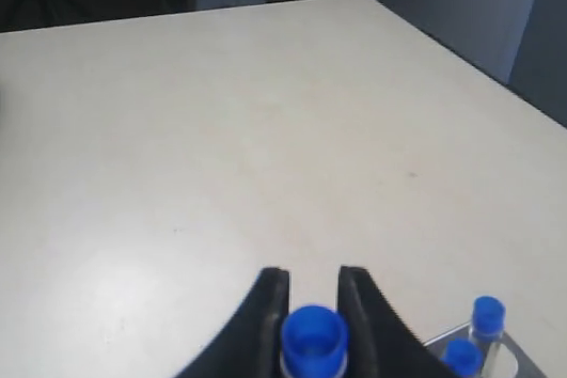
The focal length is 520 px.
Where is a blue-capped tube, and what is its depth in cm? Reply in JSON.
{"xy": [314, 335], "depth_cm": 9.1}
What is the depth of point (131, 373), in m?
0.298
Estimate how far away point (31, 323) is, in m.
0.318
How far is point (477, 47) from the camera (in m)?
1.085
